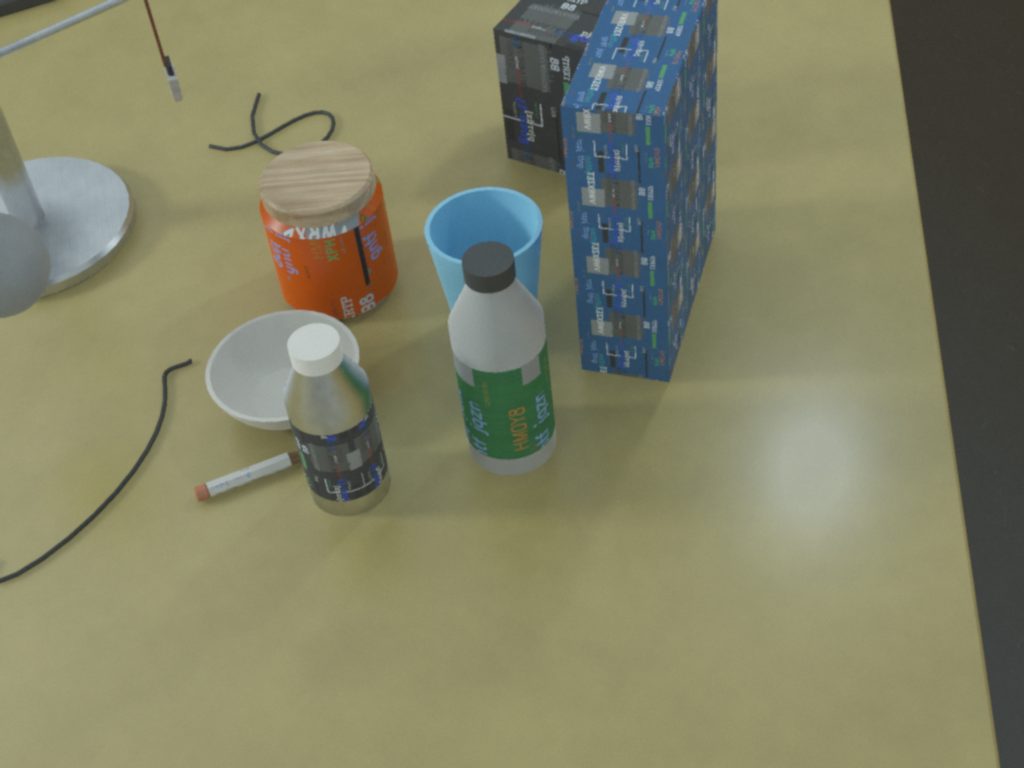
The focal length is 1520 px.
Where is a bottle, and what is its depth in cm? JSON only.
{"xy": [502, 364], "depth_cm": 87.9}
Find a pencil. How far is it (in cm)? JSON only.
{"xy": [246, 475], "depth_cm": 96.0}
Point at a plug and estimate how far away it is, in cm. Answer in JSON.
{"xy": [173, 80], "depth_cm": 109.7}
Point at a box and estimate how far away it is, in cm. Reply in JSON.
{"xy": [641, 180], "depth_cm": 87.5}
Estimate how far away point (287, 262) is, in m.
1.027
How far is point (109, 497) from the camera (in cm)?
96.4
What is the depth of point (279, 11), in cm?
134.3
